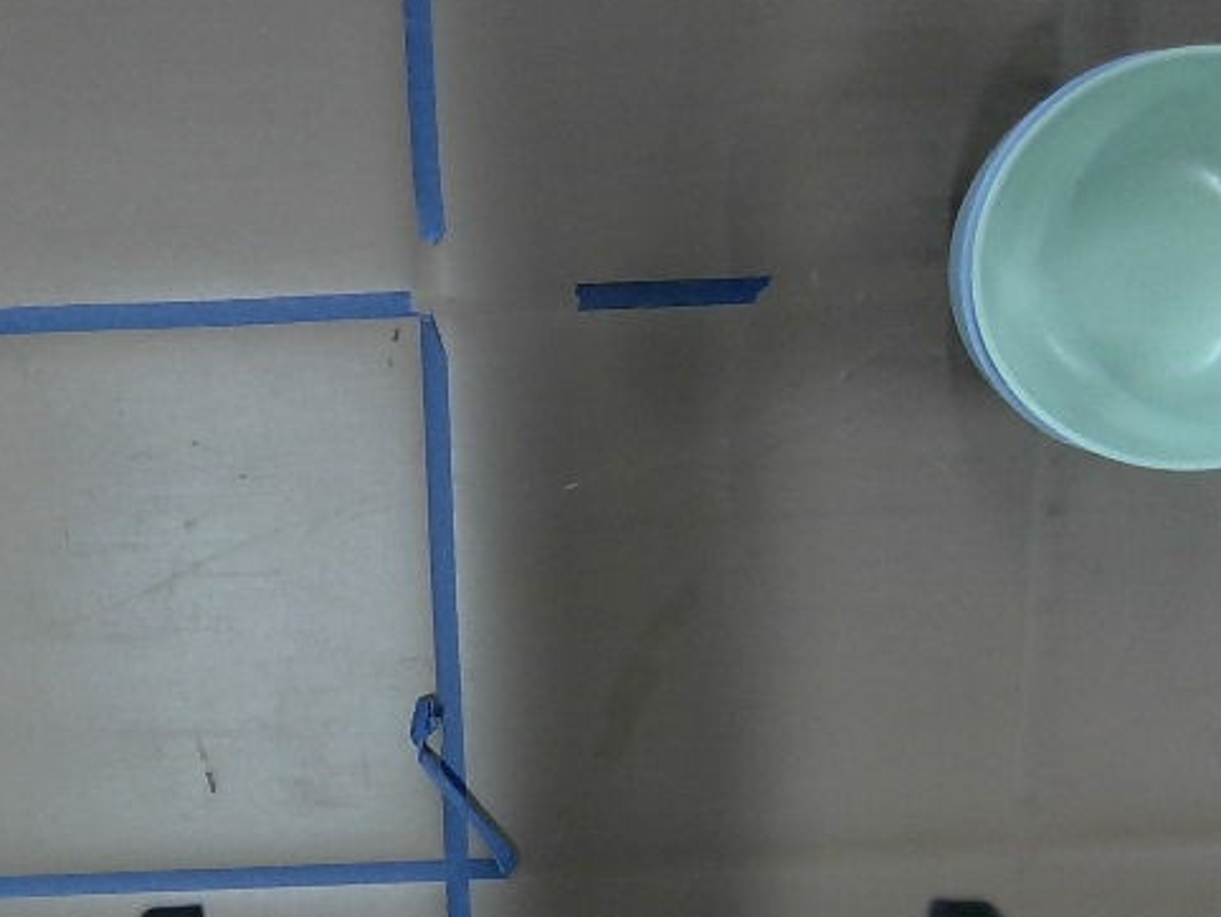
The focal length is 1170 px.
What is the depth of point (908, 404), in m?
0.461
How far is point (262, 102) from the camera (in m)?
0.437
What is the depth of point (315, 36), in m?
0.432
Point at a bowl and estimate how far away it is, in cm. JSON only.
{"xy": [1120, 229], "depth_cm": 43.7}
